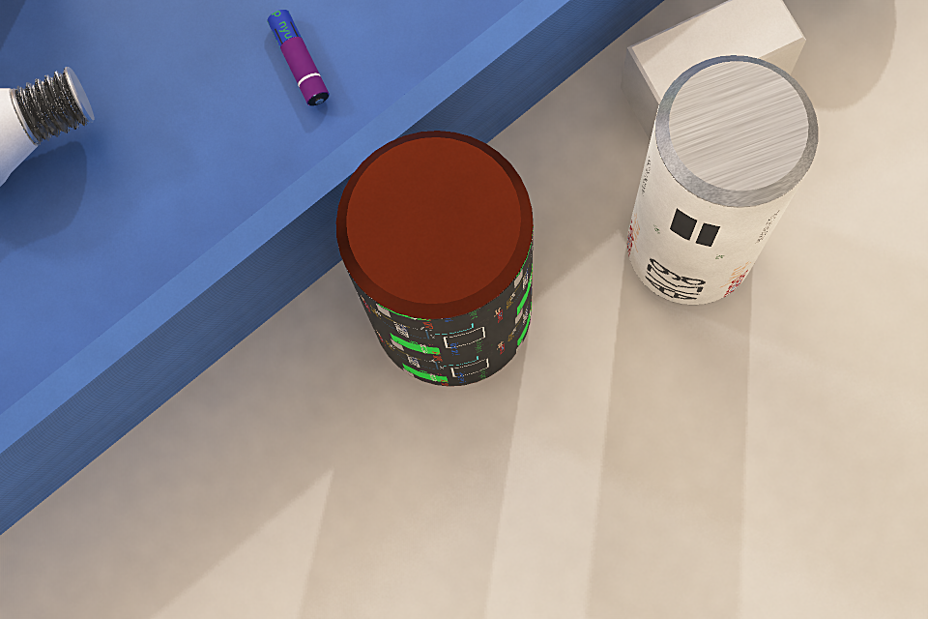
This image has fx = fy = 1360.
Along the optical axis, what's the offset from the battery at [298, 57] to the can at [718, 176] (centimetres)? -14.8 cm
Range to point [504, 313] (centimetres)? 47.6 cm
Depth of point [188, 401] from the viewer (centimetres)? 56.3 cm
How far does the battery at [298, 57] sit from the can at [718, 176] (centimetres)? 22.3 cm
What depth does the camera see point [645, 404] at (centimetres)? 55.4 cm
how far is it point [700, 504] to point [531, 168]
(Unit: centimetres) 15.8 cm
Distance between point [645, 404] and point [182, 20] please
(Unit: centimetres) 26.5 cm
